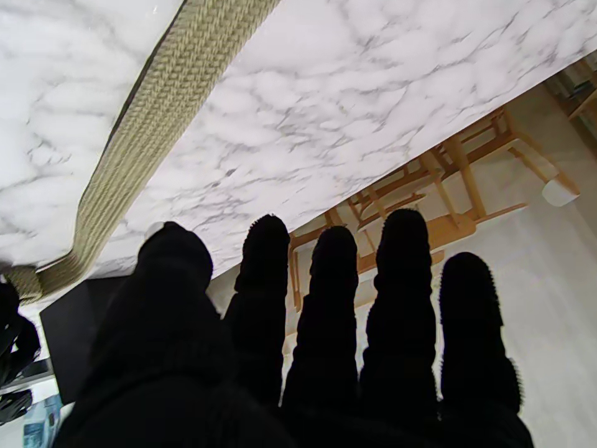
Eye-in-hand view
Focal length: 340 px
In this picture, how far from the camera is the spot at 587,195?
~56.0 centimetres
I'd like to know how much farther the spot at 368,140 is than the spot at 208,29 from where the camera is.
~20.9 centimetres
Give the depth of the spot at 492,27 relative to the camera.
~26.8 centimetres
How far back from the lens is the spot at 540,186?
~59.5 centimetres
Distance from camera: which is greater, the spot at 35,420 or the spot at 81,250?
the spot at 35,420
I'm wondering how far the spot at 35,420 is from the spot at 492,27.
~345.6 centimetres
